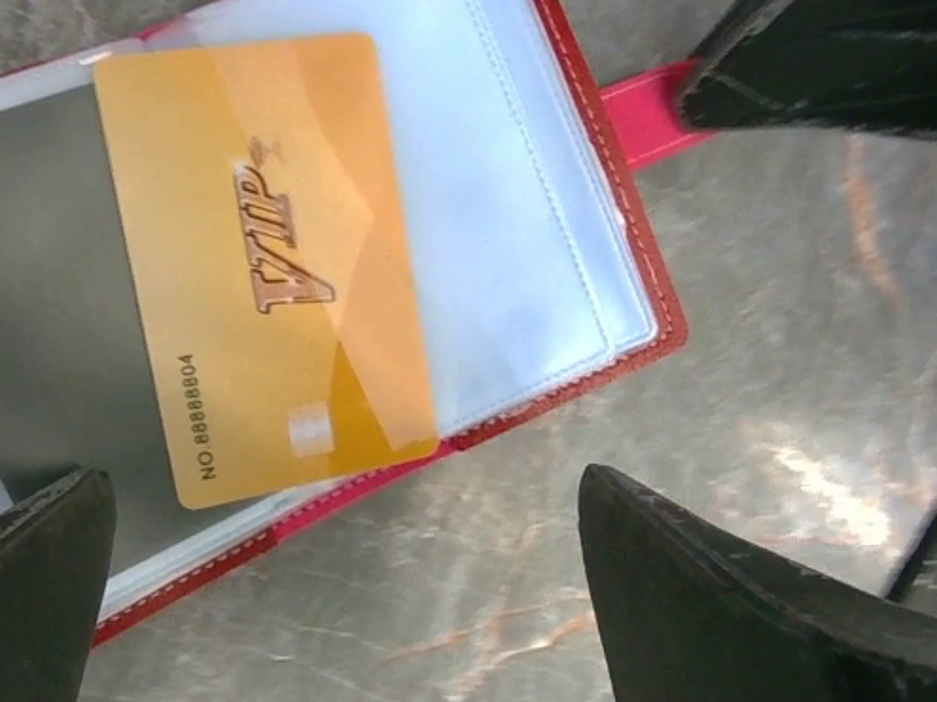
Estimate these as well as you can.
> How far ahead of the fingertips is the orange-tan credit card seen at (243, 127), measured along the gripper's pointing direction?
5.4 cm
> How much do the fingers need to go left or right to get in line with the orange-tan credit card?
left 1.8 cm
